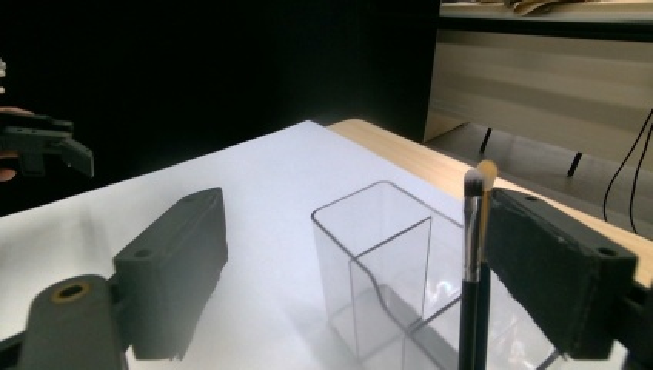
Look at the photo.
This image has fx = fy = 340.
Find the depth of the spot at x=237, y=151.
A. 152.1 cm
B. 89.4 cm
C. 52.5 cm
C
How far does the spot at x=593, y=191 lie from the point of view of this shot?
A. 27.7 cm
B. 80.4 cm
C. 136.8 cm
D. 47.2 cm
C
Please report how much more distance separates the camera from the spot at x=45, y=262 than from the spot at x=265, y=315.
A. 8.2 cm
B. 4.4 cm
A
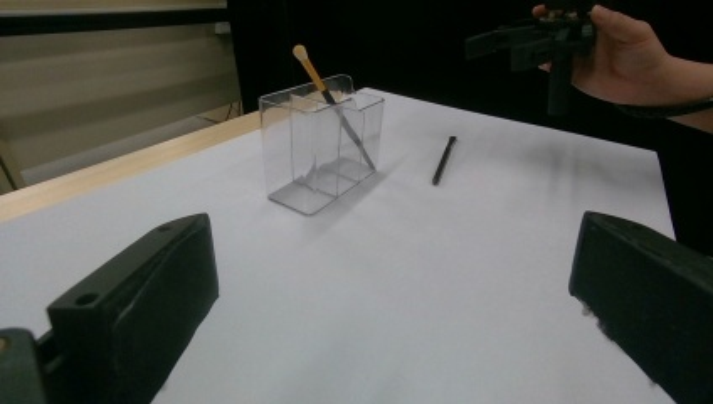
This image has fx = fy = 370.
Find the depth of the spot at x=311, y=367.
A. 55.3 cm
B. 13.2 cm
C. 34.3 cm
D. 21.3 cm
D
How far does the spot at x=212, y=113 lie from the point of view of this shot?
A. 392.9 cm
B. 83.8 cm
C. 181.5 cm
C
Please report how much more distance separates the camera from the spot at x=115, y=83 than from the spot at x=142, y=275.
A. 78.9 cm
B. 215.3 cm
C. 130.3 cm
C
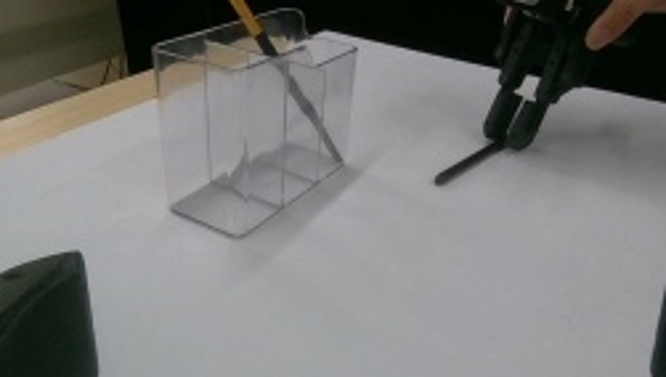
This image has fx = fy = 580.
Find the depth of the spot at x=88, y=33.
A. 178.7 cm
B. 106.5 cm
A
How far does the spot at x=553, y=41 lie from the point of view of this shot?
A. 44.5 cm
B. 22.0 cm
A
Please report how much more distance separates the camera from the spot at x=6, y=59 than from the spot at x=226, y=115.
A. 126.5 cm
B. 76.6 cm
A
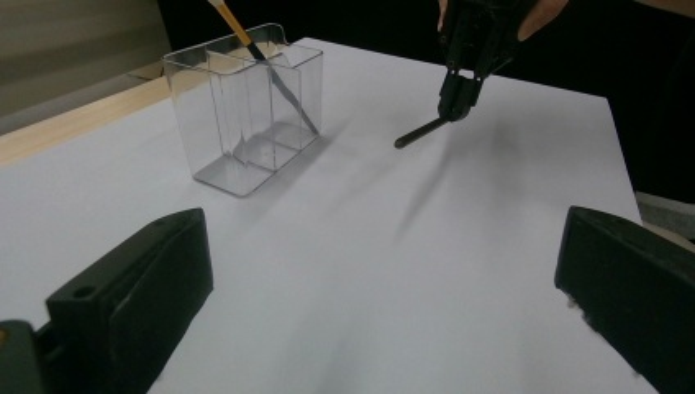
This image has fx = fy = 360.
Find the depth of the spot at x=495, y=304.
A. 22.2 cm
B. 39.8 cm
A
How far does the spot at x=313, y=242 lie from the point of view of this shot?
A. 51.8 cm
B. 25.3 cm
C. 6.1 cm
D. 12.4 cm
B
